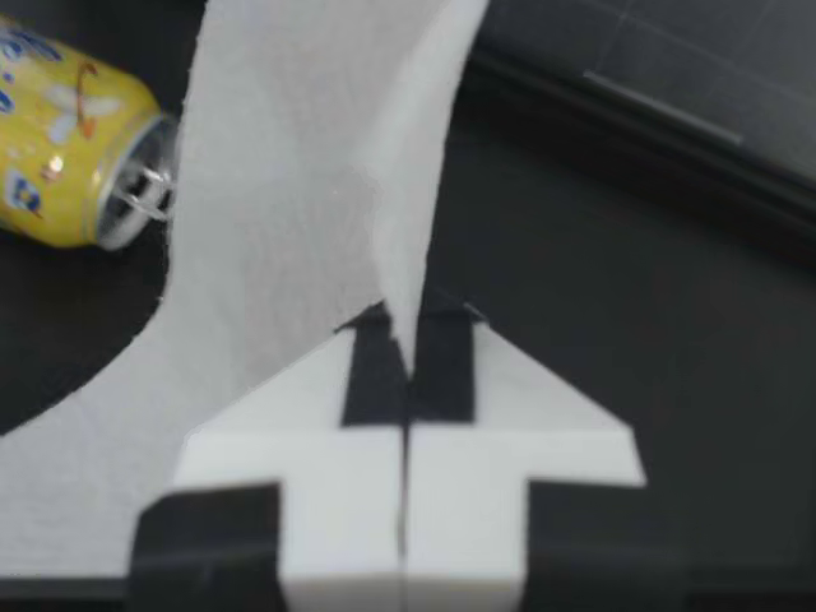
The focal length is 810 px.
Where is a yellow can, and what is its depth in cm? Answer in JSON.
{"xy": [69, 153], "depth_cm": 27.1}
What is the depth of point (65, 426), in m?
0.257
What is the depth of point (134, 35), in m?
0.385
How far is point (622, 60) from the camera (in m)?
0.443
